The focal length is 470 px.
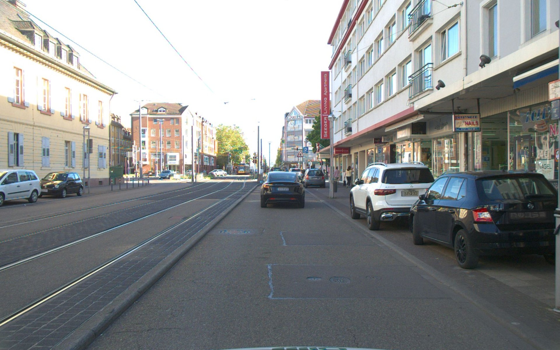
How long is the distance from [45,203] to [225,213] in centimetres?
1267

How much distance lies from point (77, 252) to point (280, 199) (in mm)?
10889

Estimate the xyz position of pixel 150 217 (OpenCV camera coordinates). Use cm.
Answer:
(-411, 132, 1437)

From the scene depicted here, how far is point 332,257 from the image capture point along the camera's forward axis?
27.1 feet

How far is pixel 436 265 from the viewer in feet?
24.6

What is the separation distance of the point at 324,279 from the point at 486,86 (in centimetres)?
761

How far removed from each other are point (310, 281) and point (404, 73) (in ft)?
67.9

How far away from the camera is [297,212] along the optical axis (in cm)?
1690

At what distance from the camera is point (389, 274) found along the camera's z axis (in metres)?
6.93

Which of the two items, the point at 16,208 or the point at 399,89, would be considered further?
the point at 399,89

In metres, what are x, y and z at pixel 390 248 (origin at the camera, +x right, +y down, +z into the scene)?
(2.11, 1.45, 9.33)

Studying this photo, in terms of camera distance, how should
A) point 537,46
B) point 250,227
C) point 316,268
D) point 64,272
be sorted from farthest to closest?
point 250,227
point 537,46
point 316,268
point 64,272

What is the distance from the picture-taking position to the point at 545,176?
287 inches

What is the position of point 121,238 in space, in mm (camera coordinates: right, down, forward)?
(-3411, 1327, 9835)

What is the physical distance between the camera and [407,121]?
18812 millimetres

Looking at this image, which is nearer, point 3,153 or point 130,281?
point 130,281

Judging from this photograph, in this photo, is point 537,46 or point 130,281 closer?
point 130,281

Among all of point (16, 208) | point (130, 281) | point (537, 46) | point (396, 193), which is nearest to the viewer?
point (130, 281)

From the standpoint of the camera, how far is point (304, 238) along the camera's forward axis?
34.7 feet

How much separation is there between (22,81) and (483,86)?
29378 mm

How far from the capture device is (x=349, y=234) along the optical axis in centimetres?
1138

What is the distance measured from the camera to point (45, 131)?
3359cm

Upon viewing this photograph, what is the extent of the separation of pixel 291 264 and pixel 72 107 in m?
35.5
